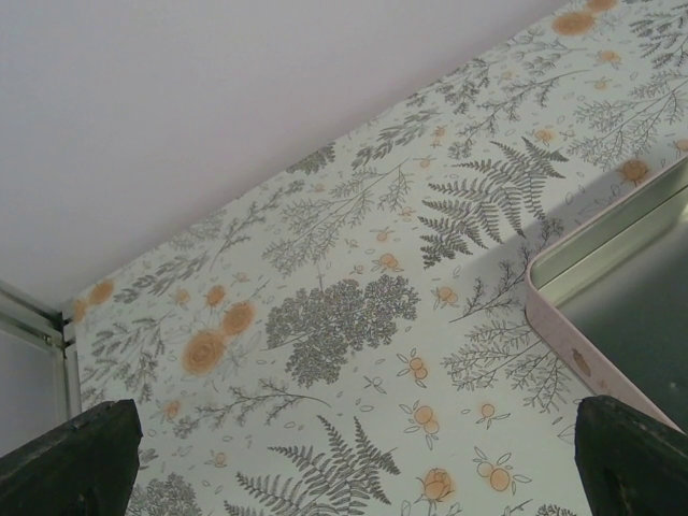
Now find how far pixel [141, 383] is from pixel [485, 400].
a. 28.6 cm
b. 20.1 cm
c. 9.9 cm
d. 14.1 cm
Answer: a. 28.6 cm
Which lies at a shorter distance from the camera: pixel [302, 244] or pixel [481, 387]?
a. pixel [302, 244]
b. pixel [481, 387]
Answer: b. pixel [481, 387]
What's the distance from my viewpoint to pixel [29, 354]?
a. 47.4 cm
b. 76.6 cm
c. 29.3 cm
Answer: a. 47.4 cm
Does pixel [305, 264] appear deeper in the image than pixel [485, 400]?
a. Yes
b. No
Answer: a. Yes
